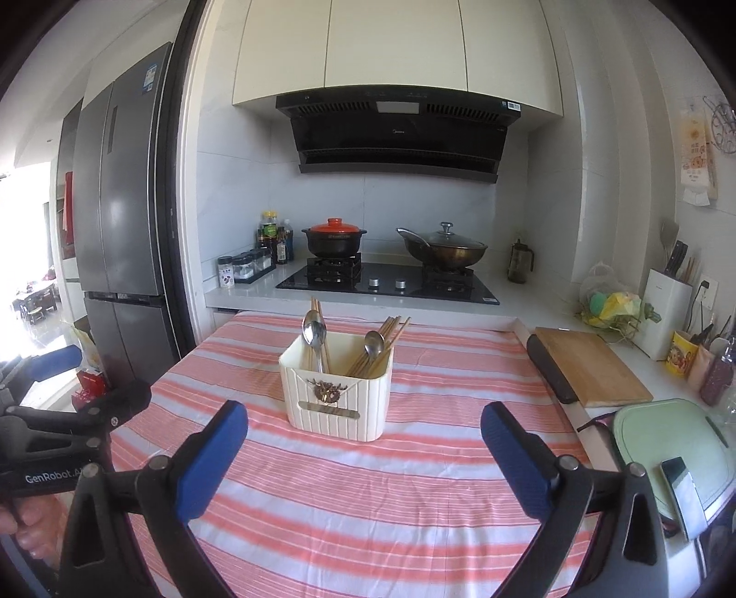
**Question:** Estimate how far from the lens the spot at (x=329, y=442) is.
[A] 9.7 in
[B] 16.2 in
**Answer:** B

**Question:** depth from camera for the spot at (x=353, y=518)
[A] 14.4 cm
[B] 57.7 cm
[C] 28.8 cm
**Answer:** C

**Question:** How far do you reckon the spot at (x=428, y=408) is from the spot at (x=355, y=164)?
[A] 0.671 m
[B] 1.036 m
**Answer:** B

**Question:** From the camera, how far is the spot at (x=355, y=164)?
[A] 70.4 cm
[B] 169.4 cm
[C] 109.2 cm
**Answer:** C

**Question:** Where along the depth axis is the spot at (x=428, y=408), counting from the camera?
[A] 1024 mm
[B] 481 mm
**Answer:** B

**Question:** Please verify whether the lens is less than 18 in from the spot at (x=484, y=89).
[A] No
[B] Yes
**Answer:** A

